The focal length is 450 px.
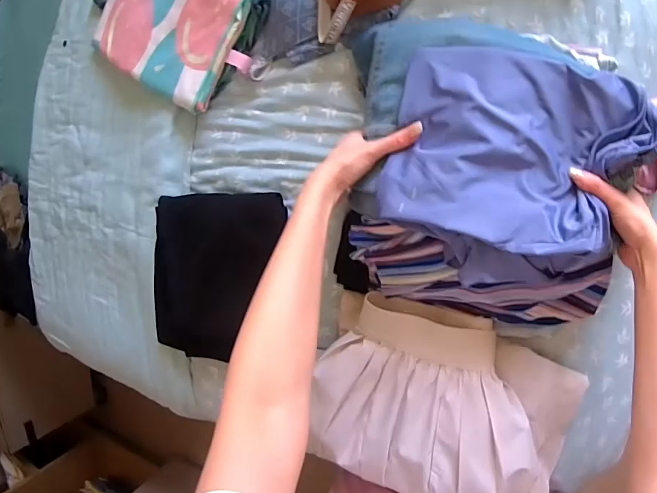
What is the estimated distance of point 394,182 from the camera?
426 millimetres

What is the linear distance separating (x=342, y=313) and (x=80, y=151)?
55.2 cm

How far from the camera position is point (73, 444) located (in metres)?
1.61

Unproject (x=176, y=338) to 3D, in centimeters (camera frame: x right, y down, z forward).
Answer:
(-24.0, 14.0, 66.0)

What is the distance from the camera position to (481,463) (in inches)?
18.00

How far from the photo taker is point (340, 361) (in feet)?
1.77

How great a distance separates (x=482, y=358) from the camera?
1.574 feet

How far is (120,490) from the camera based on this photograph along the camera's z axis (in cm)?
146.7

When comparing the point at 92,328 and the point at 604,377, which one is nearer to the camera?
the point at 604,377

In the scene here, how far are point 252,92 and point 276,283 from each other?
329 mm

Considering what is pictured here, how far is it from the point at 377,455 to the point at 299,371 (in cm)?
25.4

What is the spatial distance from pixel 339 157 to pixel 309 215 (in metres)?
0.08

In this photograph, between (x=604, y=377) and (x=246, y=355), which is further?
(x=604, y=377)

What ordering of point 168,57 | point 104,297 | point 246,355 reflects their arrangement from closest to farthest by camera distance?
point 246,355
point 168,57
point 104,297

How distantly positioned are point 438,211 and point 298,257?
13.3cm

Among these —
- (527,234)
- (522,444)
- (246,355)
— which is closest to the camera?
(246,355)

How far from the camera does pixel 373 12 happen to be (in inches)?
20.50

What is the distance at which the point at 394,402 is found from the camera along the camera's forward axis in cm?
51.1

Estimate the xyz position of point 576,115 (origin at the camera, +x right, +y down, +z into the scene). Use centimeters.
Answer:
(24.7, -13.4, 39.0)

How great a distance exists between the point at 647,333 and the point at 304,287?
1.023 feet

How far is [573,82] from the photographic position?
37.9cm

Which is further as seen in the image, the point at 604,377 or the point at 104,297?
the point at 104,297

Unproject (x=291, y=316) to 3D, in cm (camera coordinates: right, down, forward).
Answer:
(-3.1, 5.6, 36.4)
